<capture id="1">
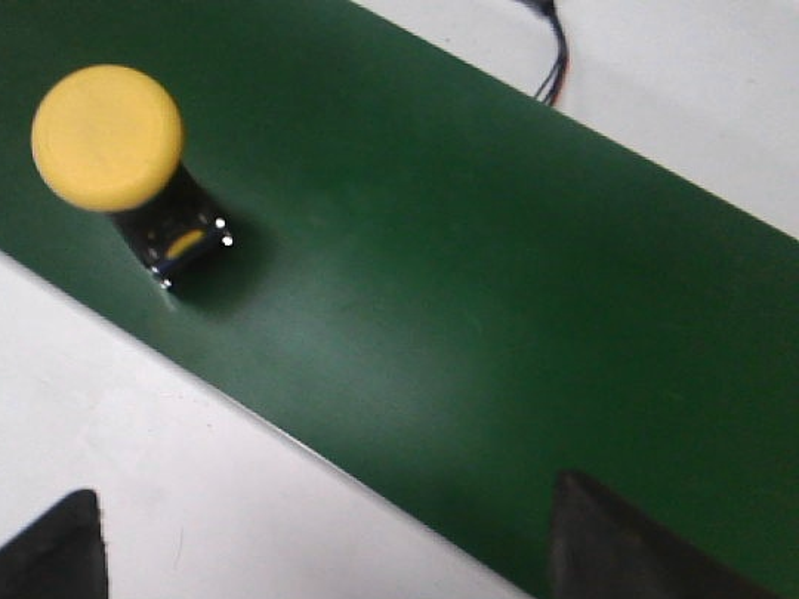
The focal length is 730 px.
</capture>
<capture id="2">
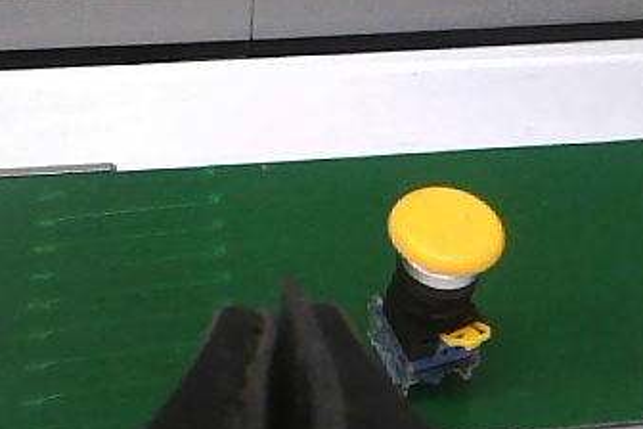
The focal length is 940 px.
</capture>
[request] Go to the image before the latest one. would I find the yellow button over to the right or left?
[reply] left
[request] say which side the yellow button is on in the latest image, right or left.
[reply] right
